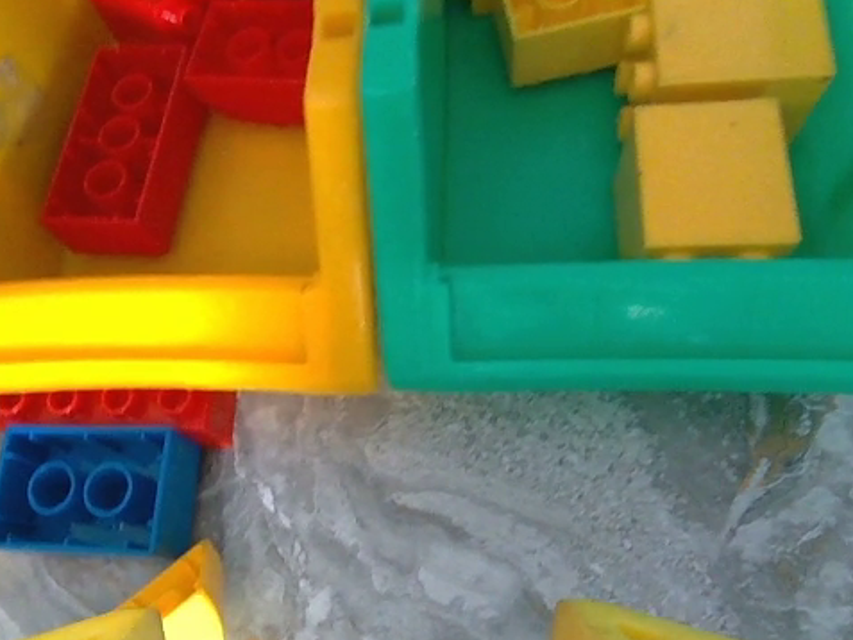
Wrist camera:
the red lego located at (124, 168) width (real): 38 mm.
the red lego located at (124, 168) actual length: 67 mm.
